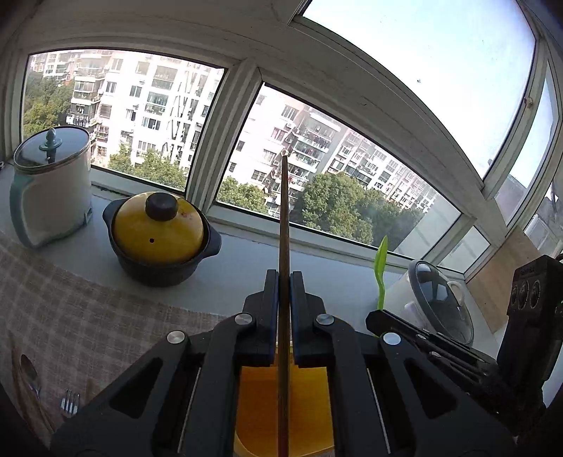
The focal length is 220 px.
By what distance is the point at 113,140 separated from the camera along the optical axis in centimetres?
34.6

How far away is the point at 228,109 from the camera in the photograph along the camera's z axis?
0.323 meters

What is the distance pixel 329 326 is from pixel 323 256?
50.4 centimetres

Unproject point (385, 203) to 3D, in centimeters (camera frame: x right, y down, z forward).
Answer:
(29.4, -5.3, 56.8)

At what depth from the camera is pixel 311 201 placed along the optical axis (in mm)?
529

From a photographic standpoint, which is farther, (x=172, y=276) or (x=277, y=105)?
(x=277, y=105)

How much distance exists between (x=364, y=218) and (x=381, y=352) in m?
0.572

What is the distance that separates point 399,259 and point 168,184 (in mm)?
793

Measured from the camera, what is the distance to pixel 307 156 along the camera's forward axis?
1.475ft

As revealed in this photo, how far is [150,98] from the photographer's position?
314mm

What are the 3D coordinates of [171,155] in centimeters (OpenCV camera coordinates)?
(-23.2, -14.0, 40.1)

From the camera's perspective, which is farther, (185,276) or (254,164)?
(254,164)

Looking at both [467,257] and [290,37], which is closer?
[290,37]

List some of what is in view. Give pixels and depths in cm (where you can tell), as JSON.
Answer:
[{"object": "white lidded canister", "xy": [49, 190]}, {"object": "metal spoon", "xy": [30, 373]}, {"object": "yellow lid", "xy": [158, 236], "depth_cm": 25.7}, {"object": "wooden chopstick", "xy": [284, 218], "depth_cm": 14.6}, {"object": "yellow container", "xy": [308, 404]}, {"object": "checked cloth", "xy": [80, 316]}]

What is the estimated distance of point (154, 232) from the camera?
25.5 cm

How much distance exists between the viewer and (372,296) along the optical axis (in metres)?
0.524

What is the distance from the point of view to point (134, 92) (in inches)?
11.65

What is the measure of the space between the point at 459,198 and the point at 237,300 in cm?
69.2
